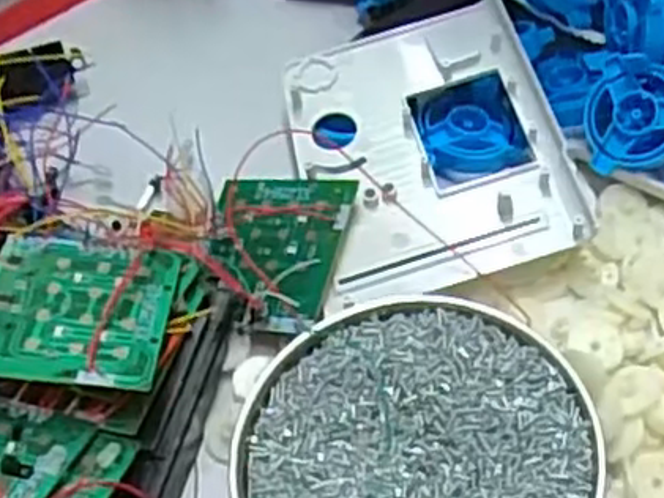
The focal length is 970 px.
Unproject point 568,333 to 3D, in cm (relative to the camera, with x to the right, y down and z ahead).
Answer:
(9.8, 3.5, 39.5)

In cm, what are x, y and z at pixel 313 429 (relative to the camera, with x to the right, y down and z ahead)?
(-0.7, 7.1, 38.3)

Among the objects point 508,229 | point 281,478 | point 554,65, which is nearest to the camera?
point 281,478

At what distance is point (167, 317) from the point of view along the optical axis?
14.83 inches

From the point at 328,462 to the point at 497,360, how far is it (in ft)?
0.255

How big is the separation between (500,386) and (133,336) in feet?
0.463

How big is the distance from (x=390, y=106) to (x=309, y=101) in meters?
0.039

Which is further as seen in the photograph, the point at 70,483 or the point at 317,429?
the point at 317,429

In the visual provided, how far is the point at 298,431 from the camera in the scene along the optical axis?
1.255 feet

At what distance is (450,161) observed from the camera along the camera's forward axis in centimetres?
46.4

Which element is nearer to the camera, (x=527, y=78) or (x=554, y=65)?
(x=527, y=78)

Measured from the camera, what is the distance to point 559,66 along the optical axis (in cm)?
48.7

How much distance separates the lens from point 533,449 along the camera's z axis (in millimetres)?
362

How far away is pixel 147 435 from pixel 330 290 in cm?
10.0

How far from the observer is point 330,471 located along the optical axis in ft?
1.228

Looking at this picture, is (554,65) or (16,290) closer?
(16,290)

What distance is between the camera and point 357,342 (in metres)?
0.396

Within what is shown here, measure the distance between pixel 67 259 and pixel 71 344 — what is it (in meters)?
0.047

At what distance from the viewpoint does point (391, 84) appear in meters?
0.466

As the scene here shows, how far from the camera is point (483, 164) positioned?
46.5cm

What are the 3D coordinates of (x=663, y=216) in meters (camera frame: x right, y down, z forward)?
(0.152, -0.015, 0.436)

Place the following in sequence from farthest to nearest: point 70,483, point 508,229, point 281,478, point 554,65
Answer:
point 554,65 > point 508,229 > point 281,478 > point 70,483

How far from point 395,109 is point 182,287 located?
0.454ft
